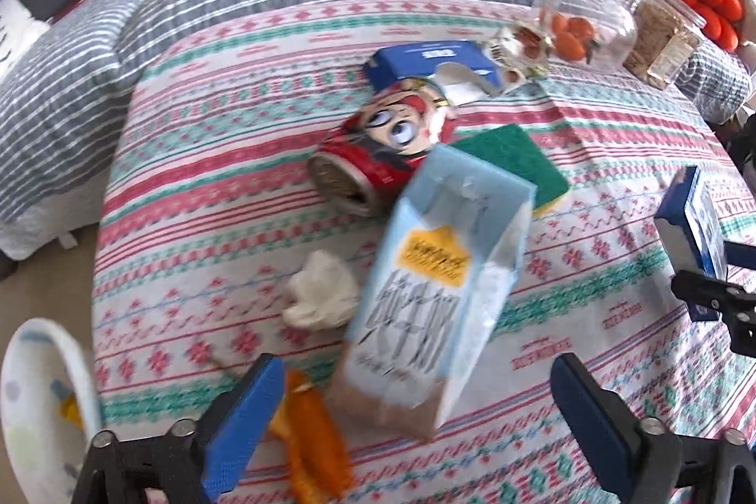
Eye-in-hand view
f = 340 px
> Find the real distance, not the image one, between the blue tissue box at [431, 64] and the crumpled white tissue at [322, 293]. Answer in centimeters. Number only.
19.4
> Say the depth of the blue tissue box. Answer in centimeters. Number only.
23.0
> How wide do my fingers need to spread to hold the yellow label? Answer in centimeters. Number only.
2.7
